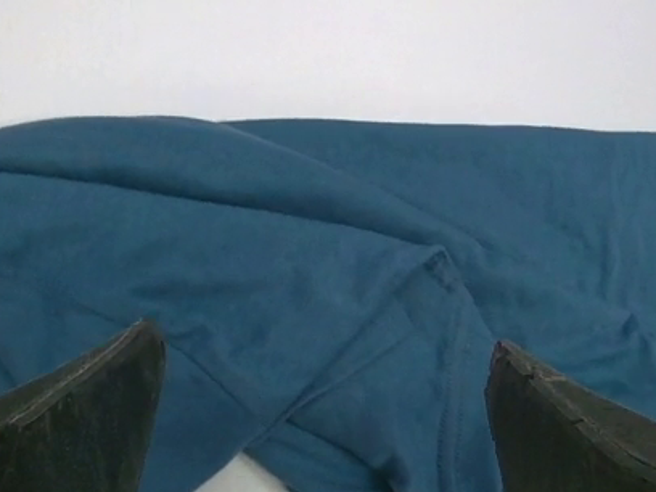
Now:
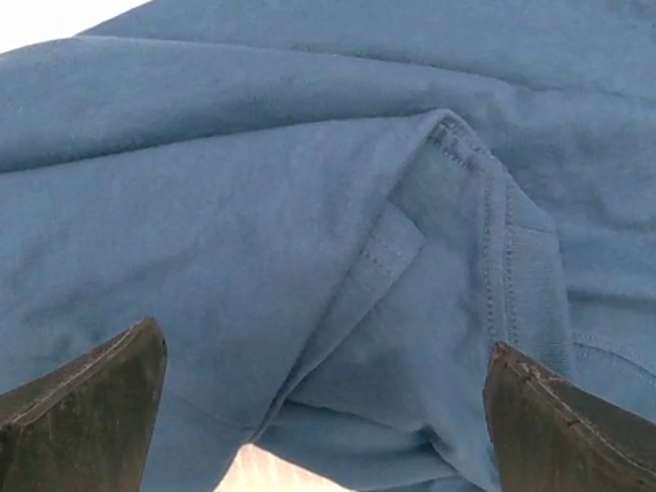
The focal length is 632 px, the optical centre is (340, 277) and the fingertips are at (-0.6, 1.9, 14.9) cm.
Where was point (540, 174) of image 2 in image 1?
[490, 311]
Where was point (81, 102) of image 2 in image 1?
[215, 162]
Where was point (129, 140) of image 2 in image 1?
[236, 198]
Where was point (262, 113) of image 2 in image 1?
[328, 210]
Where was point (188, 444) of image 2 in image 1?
[213, 427]
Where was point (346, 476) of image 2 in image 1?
out of view
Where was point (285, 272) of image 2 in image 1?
[320, 317]
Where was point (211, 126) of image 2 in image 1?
[292, 207]
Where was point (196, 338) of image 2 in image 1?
[247, 344]
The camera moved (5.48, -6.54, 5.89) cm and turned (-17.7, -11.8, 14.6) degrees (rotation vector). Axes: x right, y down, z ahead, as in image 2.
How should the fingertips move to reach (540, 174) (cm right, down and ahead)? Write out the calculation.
Match in image 1: (490, 311)
Lens distortion: small
Without the rotation = (490, 311) rotated by (17.7, 11.8, -14.6) degrees = (624, 46)
Parallax in y = 46 − 174 = -128 px
Pixels from centre = 46 − 277 = -231 px
Depth = (focal length × move down − pixels from centre × move ahead) / parallax = (632 × (-6.54) − (-231) × 5.89) / (-128) = (-4133.28 − (-1360.59)) / (-128) = -2772.69 / (-128) = 21.7 cm
Right of the camera = (x − centre x) × depth / focal length = (540 − 340) × 21.7 / 632 = 6.9 cm
Down from the camera = (y − centre y) × depth / focal length = (174 − 277) × 21.7 / 632 = -3.5 cm
Offset = (right, down, depth) − fingertips = (6.9, -3.5, 21.7) − (-0.6, 1.9, 14.9) = (7.5, -5.4, 6.8) cm
Is that point where the fingertips would close? no
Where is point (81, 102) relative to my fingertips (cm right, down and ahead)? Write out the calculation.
Match in image 1: (215, 162)
Lens distortion: small
Without the rotation = (215, 162) rotated by (17.7, 11.8, -14.6) degrees = (287, -29)
Parallax in x = 287 − 81 = 206 px
Pixels from centre = 287 − 340 = -53 px
Depth = (focal length × move right − pixels from centre × move ahead) / parallax = (632 × 5.48 − (-53) × 5.89) / 206 = (3463.36 − (-312.17)) / 206 = 3775.53 / 206 = 18.3 cm
Right of the camera = (x − centre x) × depth / focal length = (81 − 340) × 18.3 / 632 = -7.5 cm
Down from the camera = (y − centre y) × depth / focal length = (102 − 277) × 18.3 / 632 = -5.1 cm
Offset = (right, down, depth) − fingertips = (-7.5, -5.1, 18.3) − (-0.6, 1.9, 14.9) = (-6.9, -7.0, 3.4) cm
Is that point where the fingertips would close? no
